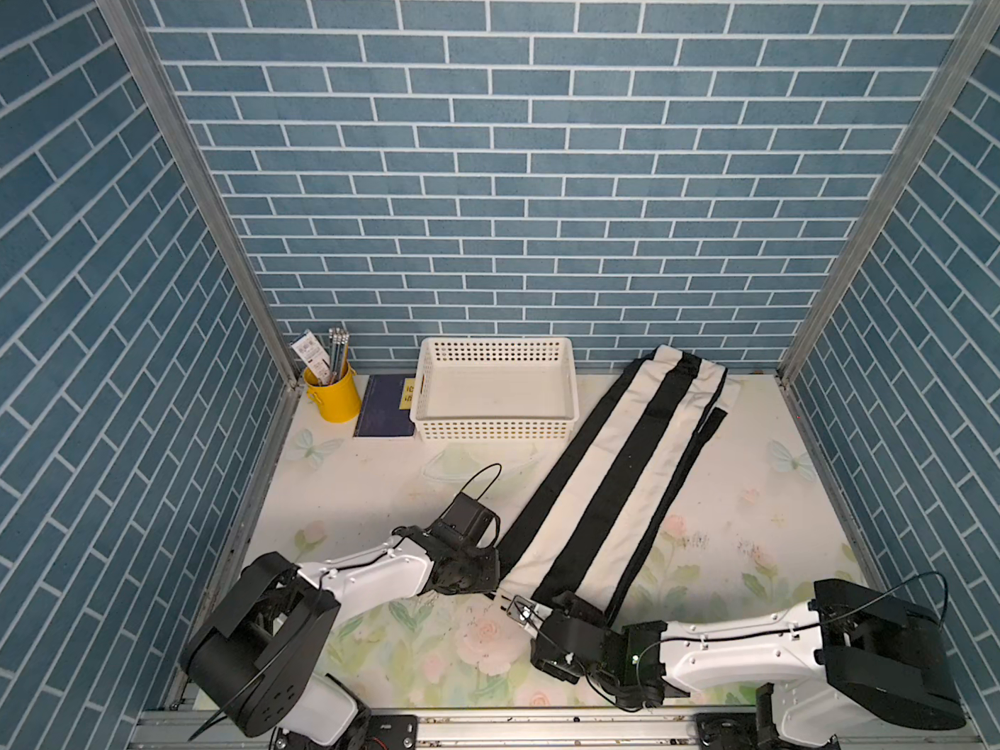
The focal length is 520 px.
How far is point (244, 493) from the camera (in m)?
1.075
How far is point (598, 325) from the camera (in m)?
1.162
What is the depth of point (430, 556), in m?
0.640
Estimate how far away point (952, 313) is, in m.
0.800
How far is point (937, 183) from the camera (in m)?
0.831
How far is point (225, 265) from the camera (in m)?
1.004
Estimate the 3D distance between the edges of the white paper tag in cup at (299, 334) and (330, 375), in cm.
10.3
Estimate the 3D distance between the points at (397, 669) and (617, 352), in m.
0.801
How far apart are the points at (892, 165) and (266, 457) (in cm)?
131.5
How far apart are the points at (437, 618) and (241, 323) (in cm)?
70.8
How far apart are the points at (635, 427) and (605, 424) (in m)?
0.064
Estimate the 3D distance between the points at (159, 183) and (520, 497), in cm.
79.3
